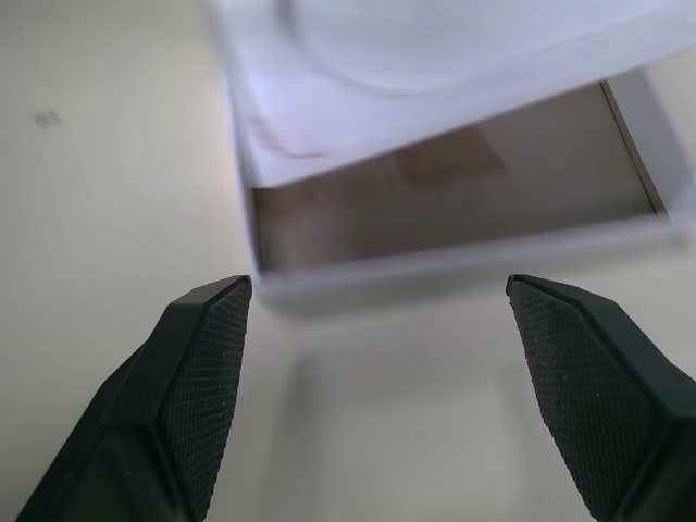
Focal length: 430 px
The point at (x=571, y=433) — depth? roughly 0.075 m
Based on this photo, what's the distance between the point at (x=571, y=433) and the point at (x=676, y=372)? roughly 0.022 m
Relative to the camera, is the point at (x=620, y=116) nearer than the point at (x=538, y=358)? (Y/N) N
quick q: the point at (x=305, y=438) under 0.27 m from the cam? (Y/N) Y
I need to know: is the point at (x=632, y=189) nearer the camera than the point at (x=676, y=372) is? (Y/N) N
How far is it from the point at (x=632, y=189) over to the point at (x=305, y=438)? roughly 0.145 m
What's the distance from my viewpoint to the point at (x=187, y=319)? roughly 0.070 m
